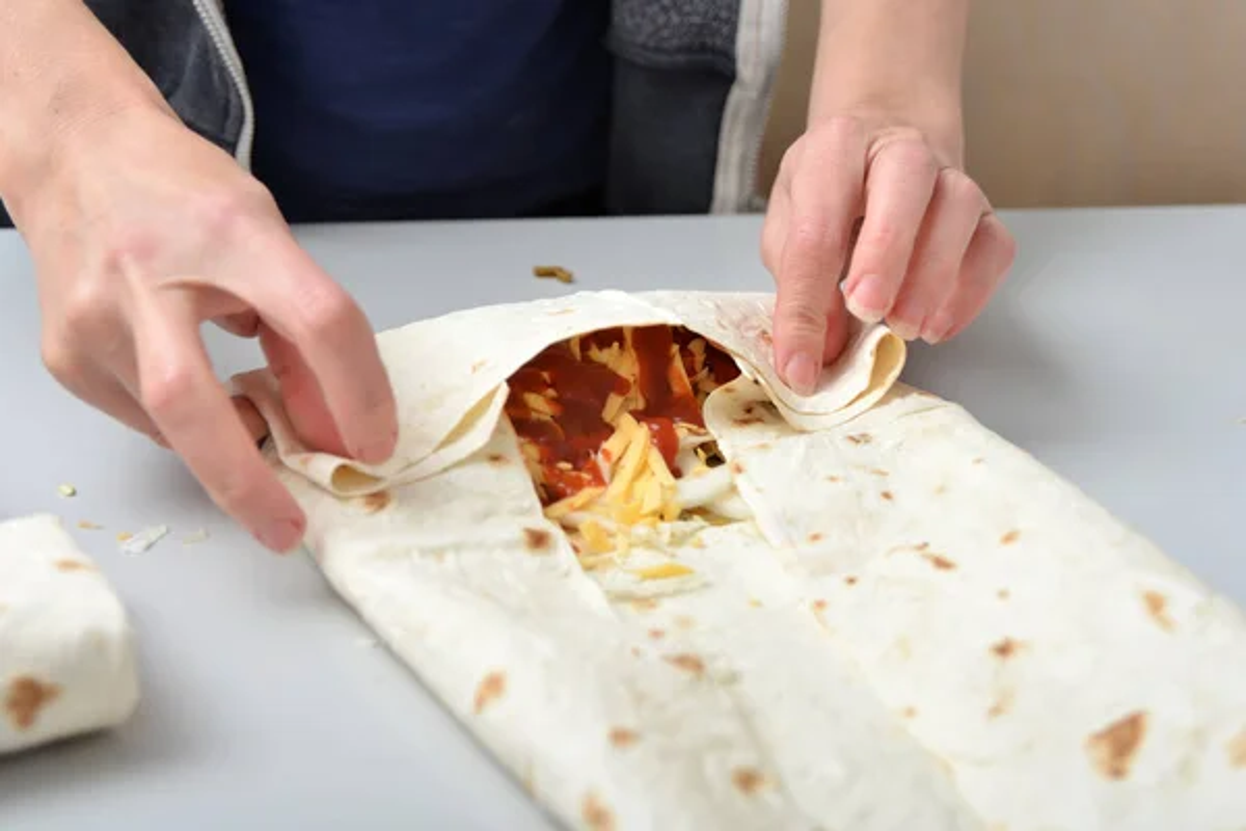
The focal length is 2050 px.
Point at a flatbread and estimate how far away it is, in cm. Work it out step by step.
Pixel: (540, 323)
Edge pixels: (241, 391), (902, 341)
Apparent span = √((902 - 241)² + (391 - 341)²) = 663 px
Physical span ≈ 22.0 cm
Distance = focal length × physical span / apparent span = 2050 × 22.0 / 663 = 68.0 cm
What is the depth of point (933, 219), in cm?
70.5
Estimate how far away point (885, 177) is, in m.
0.696
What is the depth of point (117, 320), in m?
0.603
